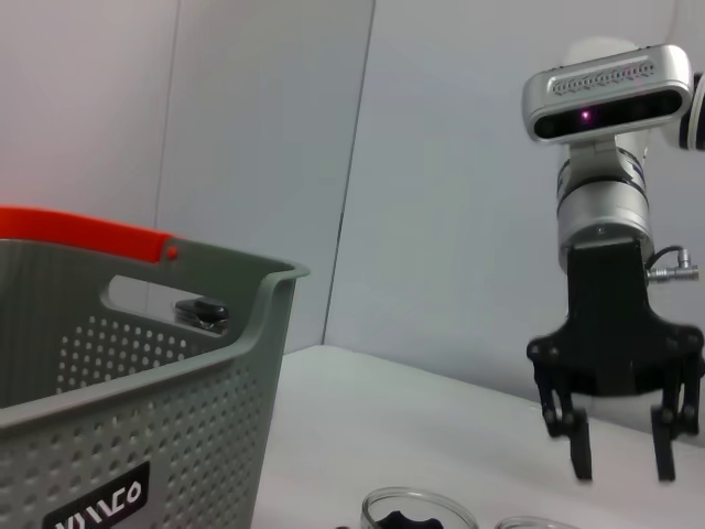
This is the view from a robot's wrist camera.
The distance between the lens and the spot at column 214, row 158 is 0.714m.
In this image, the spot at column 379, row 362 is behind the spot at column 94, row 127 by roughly 0.405m.
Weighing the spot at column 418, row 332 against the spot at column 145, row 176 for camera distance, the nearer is the spot at column 145, row 176.
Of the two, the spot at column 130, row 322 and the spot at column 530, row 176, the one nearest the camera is the spot at column 130, row 322.
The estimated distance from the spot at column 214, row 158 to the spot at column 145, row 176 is 0.097m.
